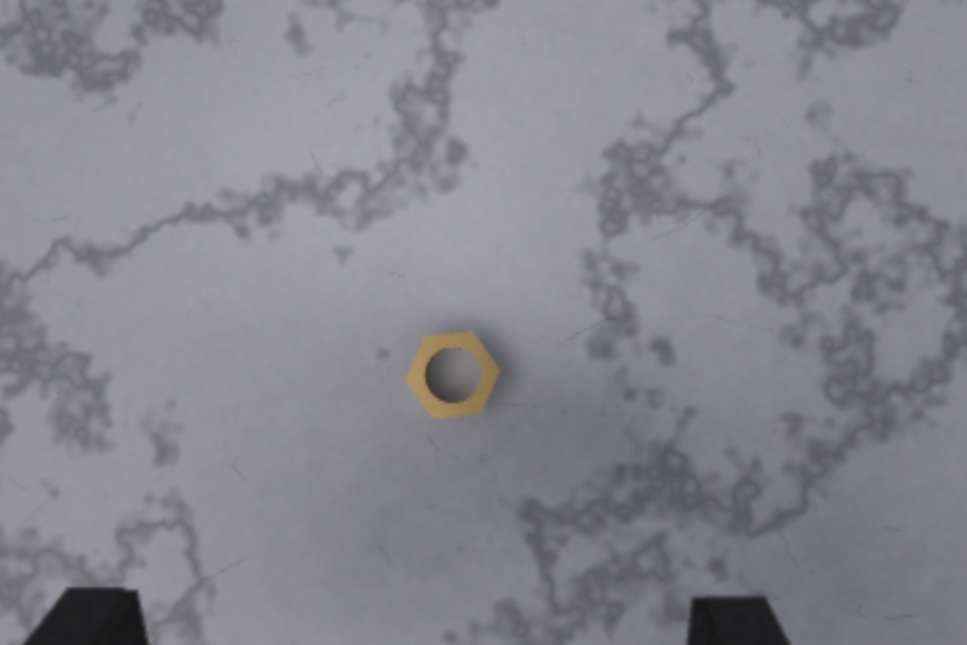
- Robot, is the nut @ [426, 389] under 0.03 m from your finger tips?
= no
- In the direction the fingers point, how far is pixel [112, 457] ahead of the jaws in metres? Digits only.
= 0.068
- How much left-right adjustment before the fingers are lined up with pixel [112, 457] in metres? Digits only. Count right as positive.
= -0.068
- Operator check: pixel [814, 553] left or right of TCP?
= right
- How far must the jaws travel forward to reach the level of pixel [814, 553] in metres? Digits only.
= 0.060
